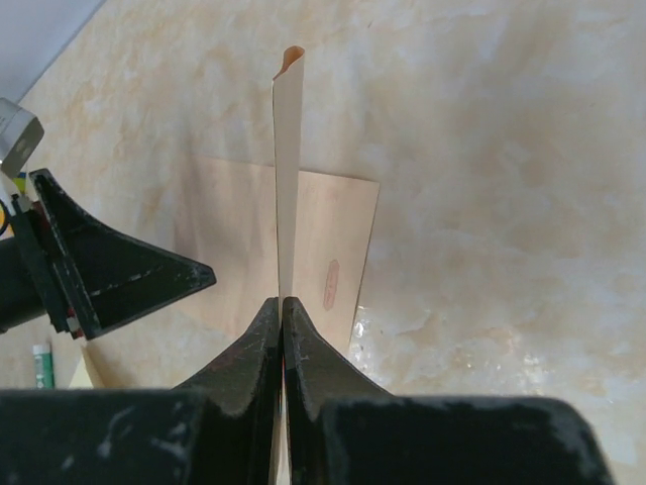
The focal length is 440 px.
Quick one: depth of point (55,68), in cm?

~55.3cm

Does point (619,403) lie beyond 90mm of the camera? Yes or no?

Yes

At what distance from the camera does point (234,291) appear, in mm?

~346mm

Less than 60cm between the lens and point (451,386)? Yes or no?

Yes

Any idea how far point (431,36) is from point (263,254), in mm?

~182mm

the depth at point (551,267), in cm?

~21.7cm

